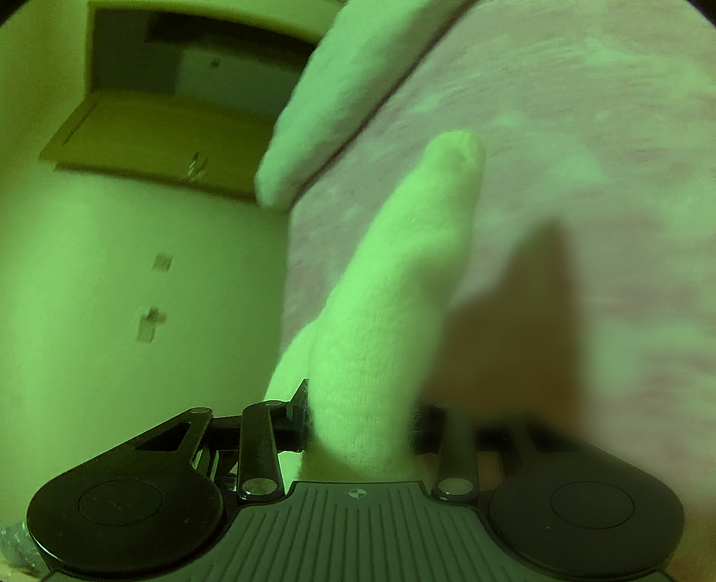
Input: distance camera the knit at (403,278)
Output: 105 mm.
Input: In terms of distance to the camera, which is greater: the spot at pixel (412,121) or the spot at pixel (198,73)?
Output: The spot at pixel (198,73).
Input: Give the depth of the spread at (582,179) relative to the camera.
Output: 216 mm.
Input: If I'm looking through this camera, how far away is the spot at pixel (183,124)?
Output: 1726 mm.
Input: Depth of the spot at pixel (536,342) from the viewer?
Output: 242 mm.
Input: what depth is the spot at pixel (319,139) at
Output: 701 mm.
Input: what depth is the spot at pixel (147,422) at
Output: 1270 mm.
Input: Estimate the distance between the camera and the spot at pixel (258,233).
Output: 1893 mm.
